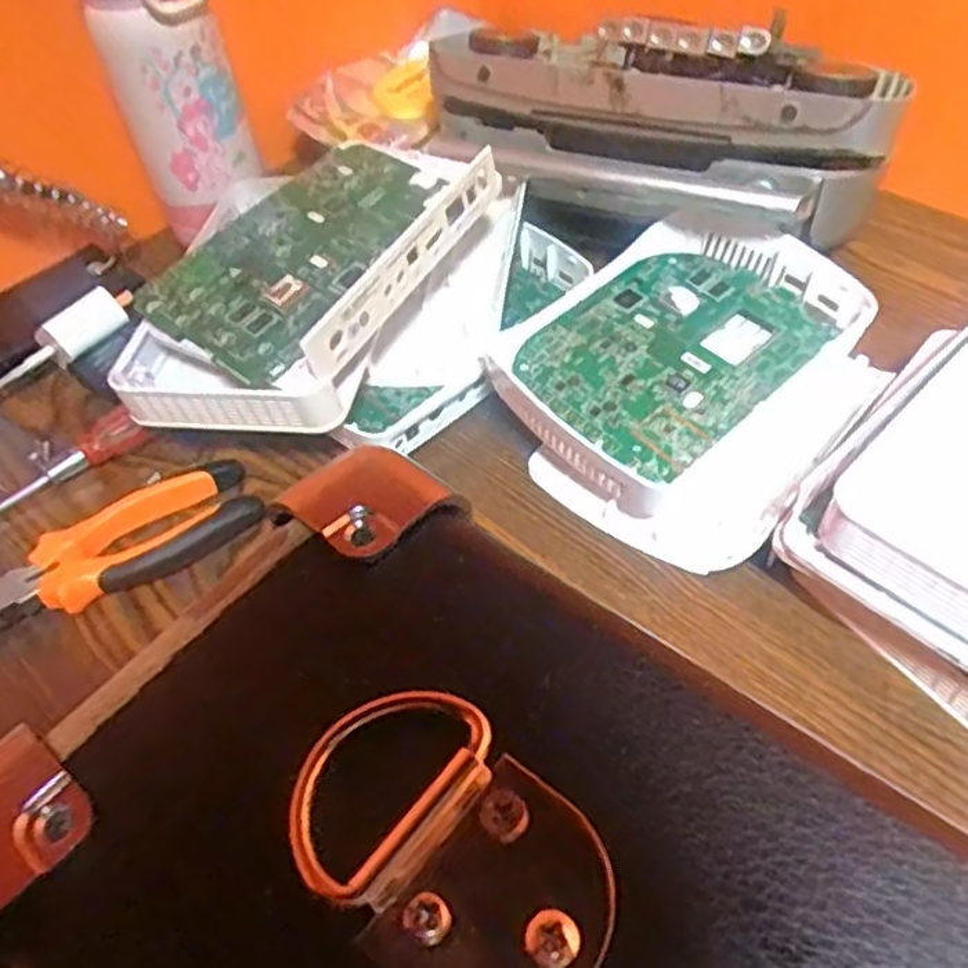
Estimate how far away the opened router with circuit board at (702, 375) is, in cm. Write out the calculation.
Edges: (565, 467), (801, 241)
Real size ≈ 16.8 cm
Size in pixels = √((801 - 565)² + (467 - 241)²) = 327 px
Focal length ≈ 840 px
Distance = focal length × real size / size in pixels = 840 × 16.8 / 327 = 43.2 cm
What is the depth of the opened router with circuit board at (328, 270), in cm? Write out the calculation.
Edges: (112, 388), (488, 149)
Real size ≈ 24.2 cm
Size in pixels = √((488 - 112)² + (388 - 149)²) = 446 px
Distance = focal length × real size / size in pixels = 840 × 24.2 / 446 = 45.6 cm
